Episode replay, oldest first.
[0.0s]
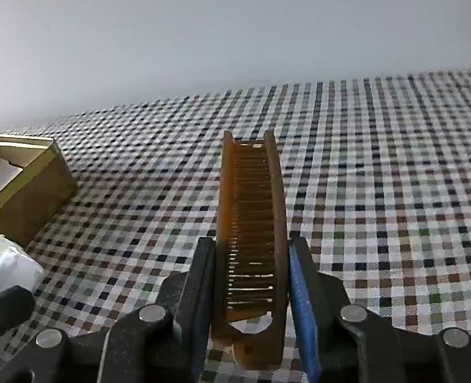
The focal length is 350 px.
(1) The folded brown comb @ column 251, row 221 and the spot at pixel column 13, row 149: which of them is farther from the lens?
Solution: the spot at pixel column 13, row 149
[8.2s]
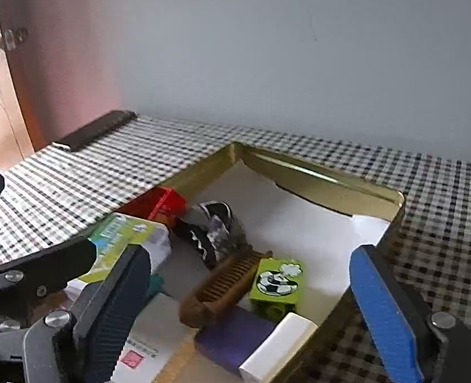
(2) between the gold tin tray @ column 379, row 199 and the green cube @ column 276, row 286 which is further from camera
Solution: the gold tin tray
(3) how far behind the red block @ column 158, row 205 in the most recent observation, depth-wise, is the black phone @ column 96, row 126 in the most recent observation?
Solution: 11.9 inches
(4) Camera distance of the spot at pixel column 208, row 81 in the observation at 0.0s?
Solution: 15.8 inches
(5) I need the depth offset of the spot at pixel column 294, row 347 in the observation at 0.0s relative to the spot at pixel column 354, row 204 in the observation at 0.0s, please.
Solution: -2.5 inches
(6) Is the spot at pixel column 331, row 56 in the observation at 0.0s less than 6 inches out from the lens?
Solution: no
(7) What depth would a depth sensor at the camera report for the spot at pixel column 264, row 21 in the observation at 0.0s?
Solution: 13.6 inches
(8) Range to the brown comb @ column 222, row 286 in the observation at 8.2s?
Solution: 8.7 inches
